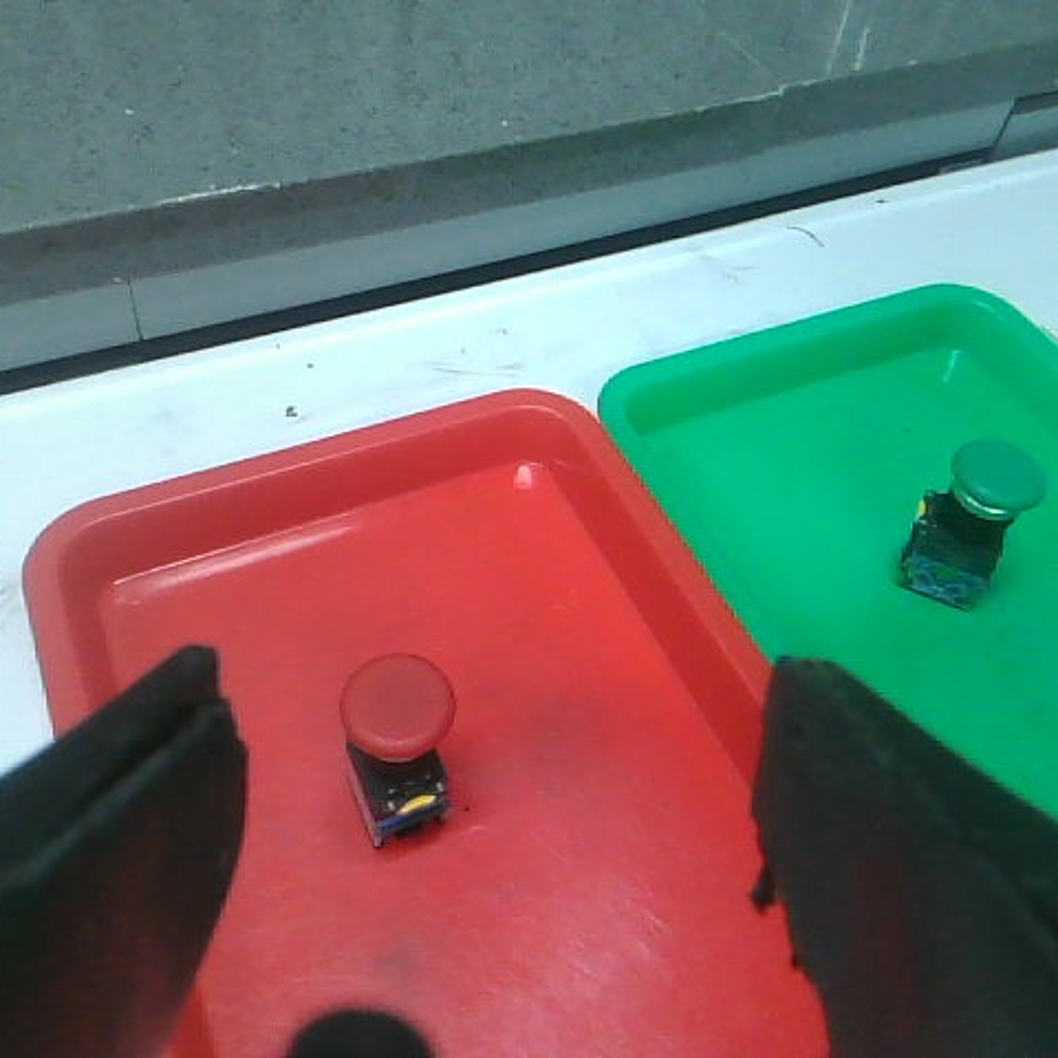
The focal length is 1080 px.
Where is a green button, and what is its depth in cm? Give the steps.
Pixel: (1001, 483)
Edge pixels: (955, 479), (1045, 479)
Size in the image = 1045 − 955 = 90 px
True size ≈ 3.8 cm
Distance = focal length × true size / size in the image = 1080 × 3.8 / 90 = 45.6 cm
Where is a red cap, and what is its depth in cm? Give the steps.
Pixel: (397, 699)
Edge pixels: (340, 708), (452, 708)
Size in the image = 452 − 340 = 112 px
True size ≈ 3.7 cm
Distance = focal length × true size / size in the image = 1080 × 3.7 / 112 = 35.7 cm
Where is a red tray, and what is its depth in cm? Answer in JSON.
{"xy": [481, 534], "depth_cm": 50.3}
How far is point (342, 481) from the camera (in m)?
0.495
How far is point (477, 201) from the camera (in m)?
0.574
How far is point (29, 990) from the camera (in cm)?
7.3
